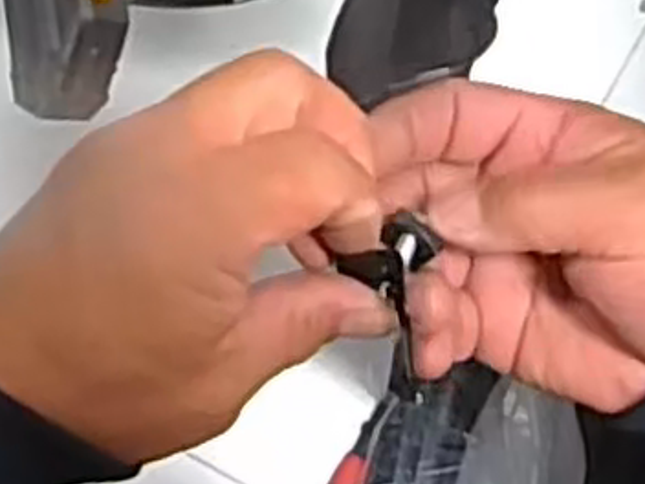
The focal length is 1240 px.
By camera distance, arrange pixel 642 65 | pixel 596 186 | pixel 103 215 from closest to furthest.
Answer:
pixel 103 215 < pixel 596 186 < pixel 642 65

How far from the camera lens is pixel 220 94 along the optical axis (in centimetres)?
32.8

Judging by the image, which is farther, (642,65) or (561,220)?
(642,65)

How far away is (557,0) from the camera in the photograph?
914mm

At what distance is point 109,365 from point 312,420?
23.39 inches

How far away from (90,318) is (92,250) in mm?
16

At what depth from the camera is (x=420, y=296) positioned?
358mm

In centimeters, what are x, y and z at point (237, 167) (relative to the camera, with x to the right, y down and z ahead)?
(-2.0, -1.8, 30.4)

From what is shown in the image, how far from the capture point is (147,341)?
1.010ft

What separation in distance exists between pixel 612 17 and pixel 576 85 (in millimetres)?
60

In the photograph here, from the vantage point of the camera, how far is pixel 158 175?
0.989 feet

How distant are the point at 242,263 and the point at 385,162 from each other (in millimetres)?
84

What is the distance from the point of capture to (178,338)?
0.311m

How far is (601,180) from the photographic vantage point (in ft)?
1.135

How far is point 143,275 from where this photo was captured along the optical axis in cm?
30.1

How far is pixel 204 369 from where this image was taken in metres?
0.320

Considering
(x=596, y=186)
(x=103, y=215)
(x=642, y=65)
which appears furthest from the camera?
(x=642, y=65)

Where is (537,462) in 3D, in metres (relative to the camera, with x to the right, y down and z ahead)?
(0.150, 0.154, 0.848)

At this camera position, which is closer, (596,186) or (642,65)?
(596,186)

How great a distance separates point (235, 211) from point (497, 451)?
0.593 m

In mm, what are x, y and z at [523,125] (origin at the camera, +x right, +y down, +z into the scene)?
(61, -35, 381)

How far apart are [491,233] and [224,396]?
91 mm
